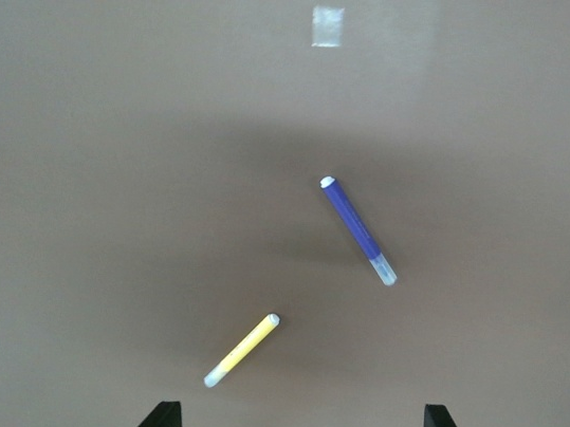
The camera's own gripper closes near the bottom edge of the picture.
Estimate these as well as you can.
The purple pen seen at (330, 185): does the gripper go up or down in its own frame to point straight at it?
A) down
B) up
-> B
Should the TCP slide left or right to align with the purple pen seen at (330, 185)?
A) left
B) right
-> B
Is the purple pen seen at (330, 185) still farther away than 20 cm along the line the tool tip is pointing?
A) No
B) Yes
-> B
